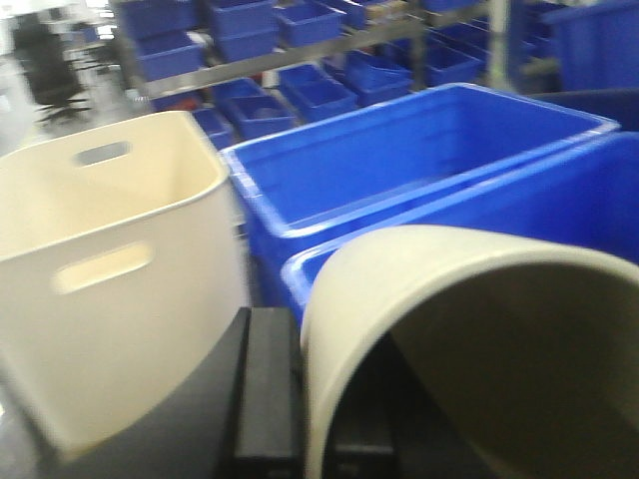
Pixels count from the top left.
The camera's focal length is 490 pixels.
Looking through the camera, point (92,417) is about 0.49 meters away.
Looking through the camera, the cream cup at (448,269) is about 0.08 meters away.
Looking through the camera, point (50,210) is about 0.70 meters away.
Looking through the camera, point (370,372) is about 0.09 meters away.
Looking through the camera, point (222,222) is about 0.46 meters away.
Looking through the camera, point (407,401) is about 0.08 meters away.
